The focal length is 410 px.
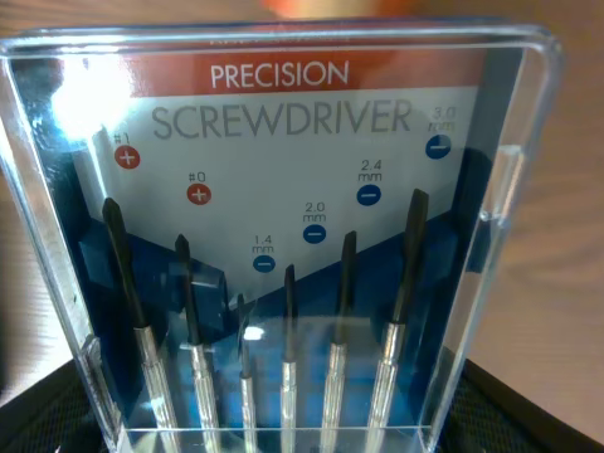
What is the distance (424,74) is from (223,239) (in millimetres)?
43

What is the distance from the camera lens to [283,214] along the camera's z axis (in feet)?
0.242

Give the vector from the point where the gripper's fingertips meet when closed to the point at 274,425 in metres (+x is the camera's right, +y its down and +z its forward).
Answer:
(0.002, 0.012, 0.001)

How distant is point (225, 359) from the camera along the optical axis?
8.6cm

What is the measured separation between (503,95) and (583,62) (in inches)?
7.38

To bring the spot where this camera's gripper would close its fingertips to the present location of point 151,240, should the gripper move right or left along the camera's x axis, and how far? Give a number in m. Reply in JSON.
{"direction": "left", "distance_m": 0.019}

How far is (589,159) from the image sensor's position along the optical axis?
0.738 feet

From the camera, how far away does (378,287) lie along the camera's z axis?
0.080 m

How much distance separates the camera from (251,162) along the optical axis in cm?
6.9

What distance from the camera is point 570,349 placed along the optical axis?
261 mm

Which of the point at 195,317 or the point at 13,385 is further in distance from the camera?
the point at 13,385

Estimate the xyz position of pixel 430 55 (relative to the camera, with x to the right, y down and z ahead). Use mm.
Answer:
(19, -26, 63)

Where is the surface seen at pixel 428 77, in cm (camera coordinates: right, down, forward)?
(1.9, -2.3, 6.4)

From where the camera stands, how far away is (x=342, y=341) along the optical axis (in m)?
0.086

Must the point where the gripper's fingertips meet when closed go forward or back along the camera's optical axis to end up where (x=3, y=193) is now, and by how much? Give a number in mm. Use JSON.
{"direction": "forward", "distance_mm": 116}

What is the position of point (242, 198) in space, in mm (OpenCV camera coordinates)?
(-11, -5, 72)

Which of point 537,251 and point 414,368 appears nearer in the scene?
point 414,368

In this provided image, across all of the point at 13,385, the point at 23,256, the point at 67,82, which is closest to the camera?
the point at 67,82

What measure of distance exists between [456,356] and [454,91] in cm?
5.2

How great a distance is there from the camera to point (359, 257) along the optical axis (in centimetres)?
7.8

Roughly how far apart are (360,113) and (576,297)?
244 millimetres

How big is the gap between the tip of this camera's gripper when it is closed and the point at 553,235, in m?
0.207

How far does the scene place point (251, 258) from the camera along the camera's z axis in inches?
3.04

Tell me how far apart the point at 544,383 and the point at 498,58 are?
26.7 centimetres

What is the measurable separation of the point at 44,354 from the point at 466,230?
265 mm

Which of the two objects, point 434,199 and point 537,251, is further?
point 537,251

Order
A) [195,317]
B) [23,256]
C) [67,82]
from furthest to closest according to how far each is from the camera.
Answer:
[23,256] → [195,317] → [67,82]
